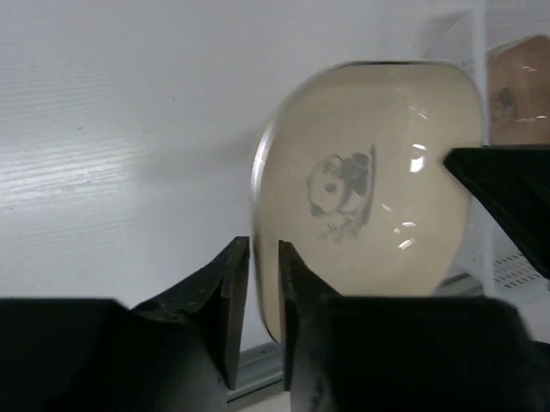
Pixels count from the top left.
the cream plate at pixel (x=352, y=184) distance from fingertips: 3in
